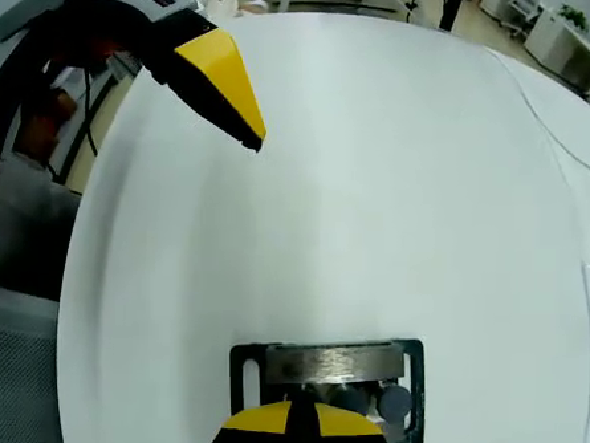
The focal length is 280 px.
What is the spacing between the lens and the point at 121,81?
149.8 centimetres

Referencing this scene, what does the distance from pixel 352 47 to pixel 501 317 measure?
36.7 cm

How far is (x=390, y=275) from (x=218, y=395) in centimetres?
15.4

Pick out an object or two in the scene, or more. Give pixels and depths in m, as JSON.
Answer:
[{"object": "vise", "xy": [326, 361], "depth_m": 0.134}, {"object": "grey stopper", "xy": [391, 399], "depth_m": 0.107}]

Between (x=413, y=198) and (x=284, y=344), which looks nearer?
(x=284, y=344)

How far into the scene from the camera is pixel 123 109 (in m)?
0.293

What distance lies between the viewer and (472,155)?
25.2cm

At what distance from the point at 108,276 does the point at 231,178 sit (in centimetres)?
13.8

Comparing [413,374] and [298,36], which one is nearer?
[413,374]

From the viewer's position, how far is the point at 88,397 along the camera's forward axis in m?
0.155

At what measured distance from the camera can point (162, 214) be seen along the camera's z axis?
0.224m

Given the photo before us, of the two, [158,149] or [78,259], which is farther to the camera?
[158,149]

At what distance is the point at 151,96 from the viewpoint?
299 millimetres

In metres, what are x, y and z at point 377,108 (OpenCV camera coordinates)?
(0.085, -0.123, 0.274)

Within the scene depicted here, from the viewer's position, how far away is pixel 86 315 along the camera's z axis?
186 millimetres

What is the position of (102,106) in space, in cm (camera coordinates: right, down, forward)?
(-119.0, -78.8, 137.4)

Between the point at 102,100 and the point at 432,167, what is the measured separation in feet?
6.232

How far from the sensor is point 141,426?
14.8cm
